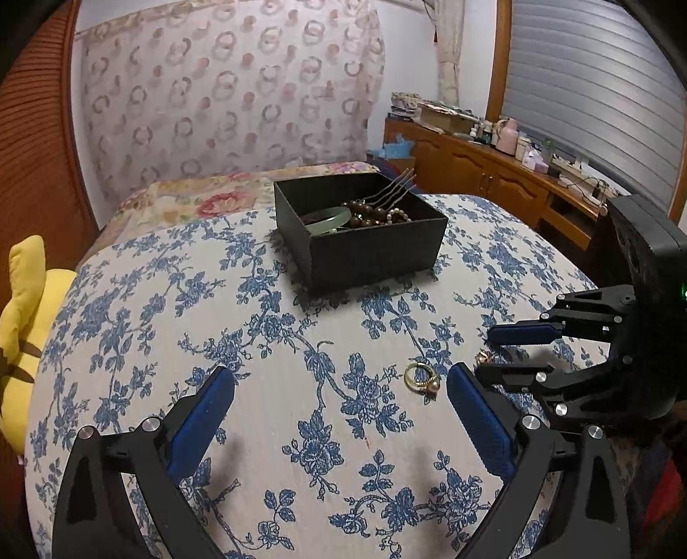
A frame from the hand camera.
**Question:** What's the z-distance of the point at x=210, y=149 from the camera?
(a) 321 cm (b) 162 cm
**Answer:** b

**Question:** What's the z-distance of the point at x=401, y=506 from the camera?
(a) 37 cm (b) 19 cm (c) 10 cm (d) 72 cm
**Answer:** c

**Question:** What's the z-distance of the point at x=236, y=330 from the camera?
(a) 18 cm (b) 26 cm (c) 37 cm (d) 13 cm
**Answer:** a

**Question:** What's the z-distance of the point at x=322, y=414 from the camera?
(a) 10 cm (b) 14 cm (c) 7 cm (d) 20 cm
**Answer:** b

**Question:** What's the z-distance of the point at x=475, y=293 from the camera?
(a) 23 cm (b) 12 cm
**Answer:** a

